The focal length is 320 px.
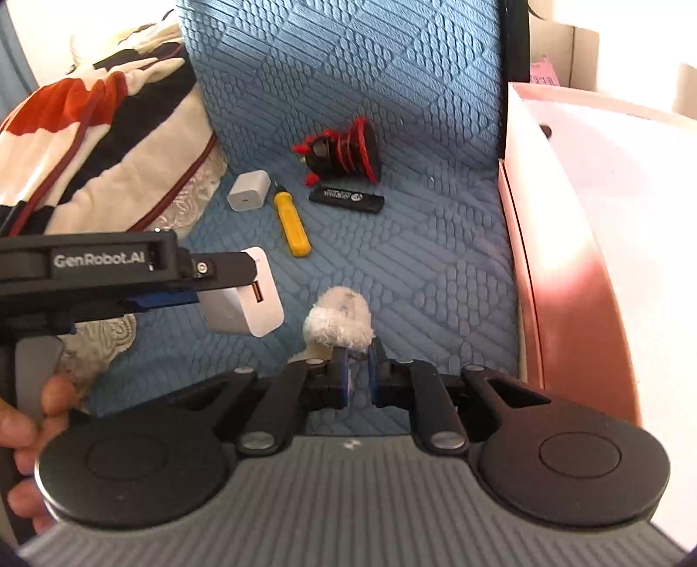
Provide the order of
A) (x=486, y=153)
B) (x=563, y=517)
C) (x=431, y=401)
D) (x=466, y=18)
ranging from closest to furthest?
1. (x=563, y=517)
2. (x=431, y=401)
3. (x=466, y=18)
4. (x=486, y=153)

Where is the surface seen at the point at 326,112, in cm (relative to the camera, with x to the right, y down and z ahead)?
(-3.3, -18.8, 34.1)

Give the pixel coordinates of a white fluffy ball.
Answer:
[338, 321]

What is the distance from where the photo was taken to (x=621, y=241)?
0.732 feet

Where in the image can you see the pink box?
(558, 271)

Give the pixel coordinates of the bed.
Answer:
(414, 262)

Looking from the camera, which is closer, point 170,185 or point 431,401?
point 431,401

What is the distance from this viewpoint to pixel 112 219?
25.7 cm

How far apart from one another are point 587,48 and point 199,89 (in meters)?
1.228

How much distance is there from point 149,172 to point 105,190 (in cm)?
5.7

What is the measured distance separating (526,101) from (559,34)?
112.7cm

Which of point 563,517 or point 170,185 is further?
point 170,185

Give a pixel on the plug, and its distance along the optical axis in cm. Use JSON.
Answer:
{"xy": [248, 191], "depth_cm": 33.2}

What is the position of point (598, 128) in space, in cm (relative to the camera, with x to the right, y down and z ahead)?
(23.7, -14.4, 22.6)

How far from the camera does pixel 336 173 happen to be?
1.101ft

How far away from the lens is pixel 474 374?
0.088 meters

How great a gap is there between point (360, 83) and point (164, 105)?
231 mm

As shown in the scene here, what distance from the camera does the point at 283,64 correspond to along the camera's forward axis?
0.987 feet

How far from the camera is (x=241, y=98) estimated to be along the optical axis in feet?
1.070

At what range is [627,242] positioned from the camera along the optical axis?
221 millimetres

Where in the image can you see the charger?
(244,310)

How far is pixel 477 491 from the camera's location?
0.043 metres
